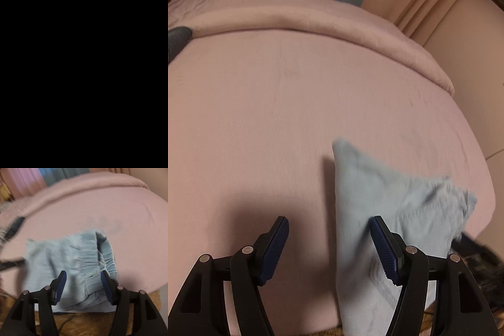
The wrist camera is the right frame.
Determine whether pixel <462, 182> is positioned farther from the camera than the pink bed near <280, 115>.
yes

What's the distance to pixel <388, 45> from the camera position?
approx. 43.6 cm

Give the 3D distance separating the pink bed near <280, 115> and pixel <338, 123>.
approx. 8.9 cm

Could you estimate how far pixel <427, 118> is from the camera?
approx. 38.4 cm

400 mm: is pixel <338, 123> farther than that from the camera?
no

